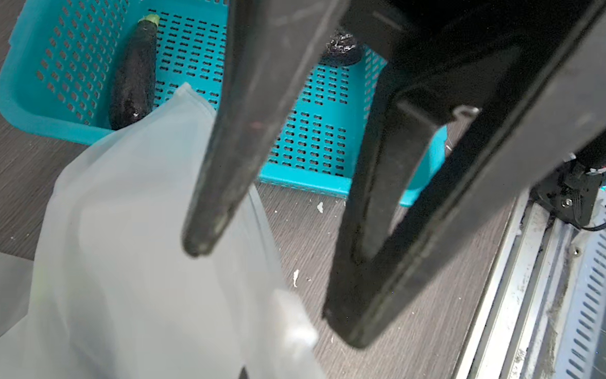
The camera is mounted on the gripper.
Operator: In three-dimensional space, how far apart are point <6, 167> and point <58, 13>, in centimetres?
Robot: 14.7 centimetres
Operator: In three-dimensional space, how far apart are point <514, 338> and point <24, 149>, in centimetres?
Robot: 52.7 centimetres
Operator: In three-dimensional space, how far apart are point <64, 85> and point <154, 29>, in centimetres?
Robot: 12.4 centimetres
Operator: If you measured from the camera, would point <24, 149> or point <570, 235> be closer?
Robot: point <24, 149>
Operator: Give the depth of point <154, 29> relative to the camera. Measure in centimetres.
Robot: 36.0 centimetres
